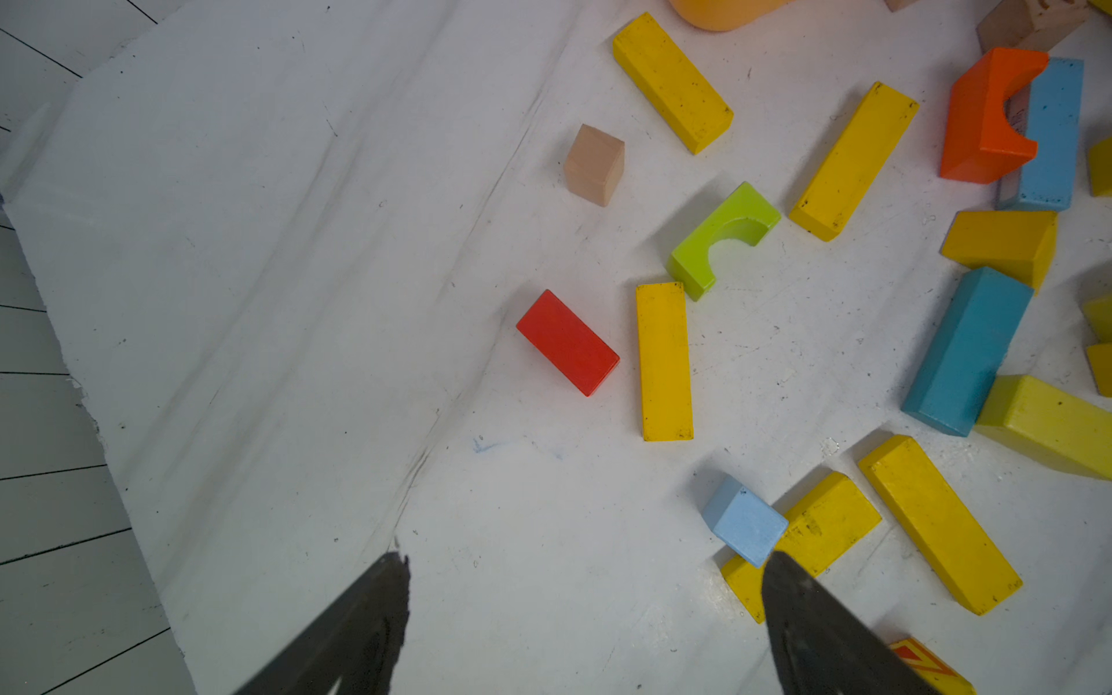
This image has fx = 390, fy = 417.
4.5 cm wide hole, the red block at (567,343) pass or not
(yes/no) Yes.
